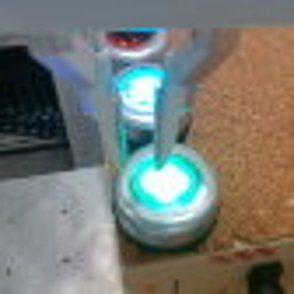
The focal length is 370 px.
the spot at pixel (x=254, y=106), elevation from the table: 0 millimetres
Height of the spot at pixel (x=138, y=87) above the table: 44 millimetres
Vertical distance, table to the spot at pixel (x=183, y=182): 39 millimetres
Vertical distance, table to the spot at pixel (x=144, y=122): 36 millimetres
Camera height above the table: 233 millimetres
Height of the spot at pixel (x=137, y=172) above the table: 40 millimetres
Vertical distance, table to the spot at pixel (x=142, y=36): 40 millimetres
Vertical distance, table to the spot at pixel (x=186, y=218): 35 millimetres
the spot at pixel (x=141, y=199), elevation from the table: 38 millimetres
